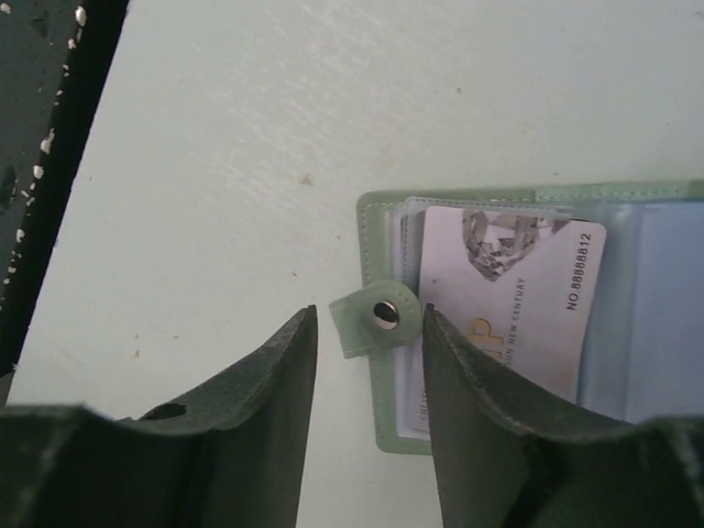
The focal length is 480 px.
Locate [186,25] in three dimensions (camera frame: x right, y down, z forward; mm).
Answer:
(-58, -83, 168)

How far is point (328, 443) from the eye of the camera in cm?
20.3

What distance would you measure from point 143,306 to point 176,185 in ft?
0.19

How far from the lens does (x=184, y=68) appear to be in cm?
17.2

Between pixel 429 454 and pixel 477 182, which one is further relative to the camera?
pixel 429 454

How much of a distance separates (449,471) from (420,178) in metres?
0.10

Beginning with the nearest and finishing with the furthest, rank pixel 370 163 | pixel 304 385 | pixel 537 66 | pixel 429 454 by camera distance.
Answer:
pixel 304 385, pixel 537 66, pixel 370 163, pixel 429 454

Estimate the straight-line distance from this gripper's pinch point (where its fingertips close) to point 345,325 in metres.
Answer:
0.04

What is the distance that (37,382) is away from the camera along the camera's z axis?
24.5 cm

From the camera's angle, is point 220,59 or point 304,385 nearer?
point 304,385

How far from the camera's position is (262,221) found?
18.1 centimetres

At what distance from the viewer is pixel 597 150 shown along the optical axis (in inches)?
5.55

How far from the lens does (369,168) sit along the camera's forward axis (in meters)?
0.16

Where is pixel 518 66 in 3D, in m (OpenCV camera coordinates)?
(0.051, -0.060, 0.141)

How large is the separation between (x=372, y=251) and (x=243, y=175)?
0.183 ft

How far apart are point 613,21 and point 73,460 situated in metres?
0.16

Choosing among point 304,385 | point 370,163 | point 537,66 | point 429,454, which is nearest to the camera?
point 304,385

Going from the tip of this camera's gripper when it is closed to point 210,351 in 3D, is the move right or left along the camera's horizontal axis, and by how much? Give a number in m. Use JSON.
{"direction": "left", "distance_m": 0.066}

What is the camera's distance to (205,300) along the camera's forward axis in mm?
200

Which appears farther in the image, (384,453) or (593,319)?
(384,453)

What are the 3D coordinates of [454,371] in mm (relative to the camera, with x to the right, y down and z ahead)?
(21, 21, 93)

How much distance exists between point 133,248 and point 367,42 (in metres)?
0.13

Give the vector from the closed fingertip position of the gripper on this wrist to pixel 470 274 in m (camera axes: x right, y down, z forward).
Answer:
(0.034, -0.013, 0.007)

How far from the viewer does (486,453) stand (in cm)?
6.4

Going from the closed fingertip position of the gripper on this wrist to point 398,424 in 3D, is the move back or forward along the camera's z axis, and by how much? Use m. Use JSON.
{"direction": "forward", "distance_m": 0.040}

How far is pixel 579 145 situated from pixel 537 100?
0.02 metres

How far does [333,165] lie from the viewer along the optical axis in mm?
167
